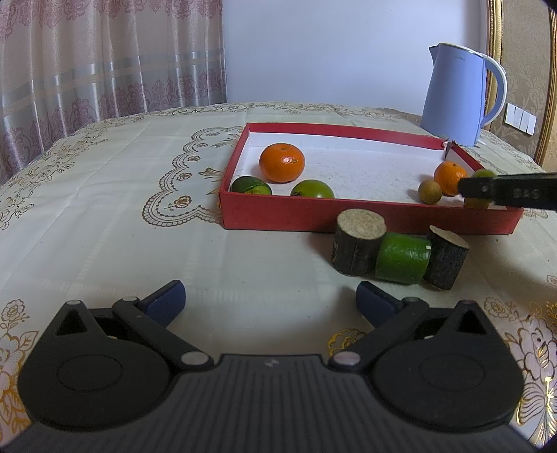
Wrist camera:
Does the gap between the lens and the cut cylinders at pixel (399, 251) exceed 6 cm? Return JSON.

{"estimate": true}

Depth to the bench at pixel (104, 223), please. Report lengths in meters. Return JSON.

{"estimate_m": 0.207}

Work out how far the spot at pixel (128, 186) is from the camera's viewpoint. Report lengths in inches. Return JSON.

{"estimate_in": 10.4}

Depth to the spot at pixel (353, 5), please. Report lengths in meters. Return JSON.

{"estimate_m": 0.785}

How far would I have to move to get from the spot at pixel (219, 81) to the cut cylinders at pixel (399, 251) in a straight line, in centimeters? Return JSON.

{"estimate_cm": 133.2}

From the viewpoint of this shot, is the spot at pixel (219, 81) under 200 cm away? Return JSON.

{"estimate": true}

